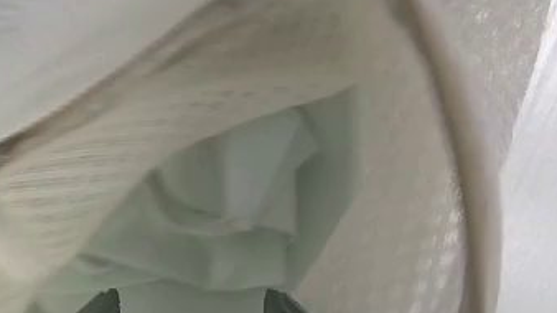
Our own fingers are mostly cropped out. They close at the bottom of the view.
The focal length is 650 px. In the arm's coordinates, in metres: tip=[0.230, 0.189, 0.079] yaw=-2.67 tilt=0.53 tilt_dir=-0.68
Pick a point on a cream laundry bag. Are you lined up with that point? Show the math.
Cream laundry bag: pixel (239, 74)
Going straight down, the gripper lands at: (208, 271)
Offset right in the image ≈ 0.006 m
Offset up in the image ≈ 0.050 m
Image right, in the arm's axes = (cos(yaw), sin(yaw)) = (cos(-2.67), sin(-2.67)) = (-0.891, -0.454)
Image up, in the arm's axes = (-sin(yaw), cos(yaw)) = (0.454, -0.891)
Move = offset right × image right + offset up × image up = 0.006 × (-0.891, -0.454) + 0.050 × (0.454, -0.891) = (0.017, -0.047) m
Target = tip + move = (0.230, 0.189) + (0.017, -0.047) = (0.247, 0.142) m
Length of the move = √(0.017² + (-0.047)²) = 0.050 m
Lined up (within 0.02 m)? 0.050 ≥ 0.02, so no
